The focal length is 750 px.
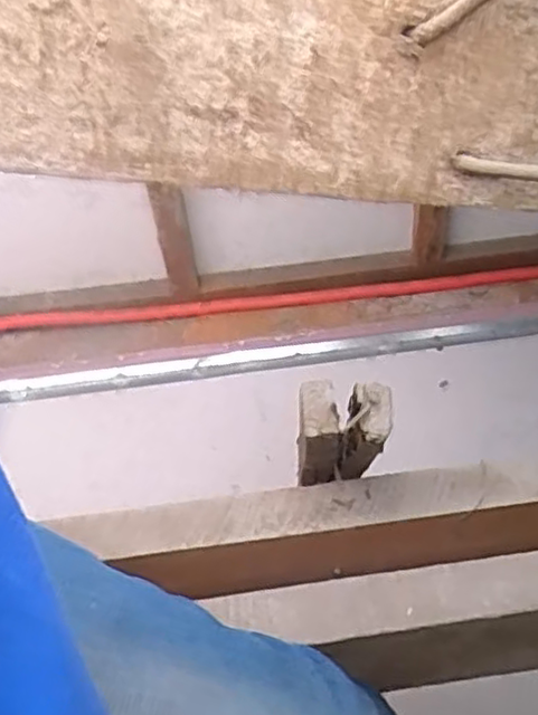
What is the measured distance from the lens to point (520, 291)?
1.320 meters

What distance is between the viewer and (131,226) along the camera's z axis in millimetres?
1267

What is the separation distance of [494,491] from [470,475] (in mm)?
23

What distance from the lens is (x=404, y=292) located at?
52.74 inches

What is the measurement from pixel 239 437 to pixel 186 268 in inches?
12.44

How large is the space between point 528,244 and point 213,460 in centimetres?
68.9

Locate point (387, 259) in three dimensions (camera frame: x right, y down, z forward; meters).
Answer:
(0.216, -0.178, 1.351)

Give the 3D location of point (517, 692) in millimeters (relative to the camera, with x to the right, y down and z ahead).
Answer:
(305, 411, 896)

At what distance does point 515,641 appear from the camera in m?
0.528

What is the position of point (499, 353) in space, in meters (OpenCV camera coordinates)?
(0.402, -0.007, 1.281)

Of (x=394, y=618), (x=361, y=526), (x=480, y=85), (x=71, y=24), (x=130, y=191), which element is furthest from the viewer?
(x=130, y=191)

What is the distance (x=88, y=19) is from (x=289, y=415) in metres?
1.049

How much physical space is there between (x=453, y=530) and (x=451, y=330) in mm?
801

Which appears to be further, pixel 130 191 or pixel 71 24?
pixel 130 191

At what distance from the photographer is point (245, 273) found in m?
1.342

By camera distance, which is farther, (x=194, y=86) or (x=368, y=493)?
(x=368, y=493)

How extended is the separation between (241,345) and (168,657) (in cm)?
96.8

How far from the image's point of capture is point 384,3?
0.222m

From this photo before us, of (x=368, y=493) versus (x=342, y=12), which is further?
(x=368, y=493)

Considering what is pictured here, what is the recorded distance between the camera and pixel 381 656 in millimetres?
515

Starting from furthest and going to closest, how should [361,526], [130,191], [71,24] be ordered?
[130,191] → [361,526] → [71,24]

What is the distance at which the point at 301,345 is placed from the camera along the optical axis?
1313 mm

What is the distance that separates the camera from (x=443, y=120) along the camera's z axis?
252 mm
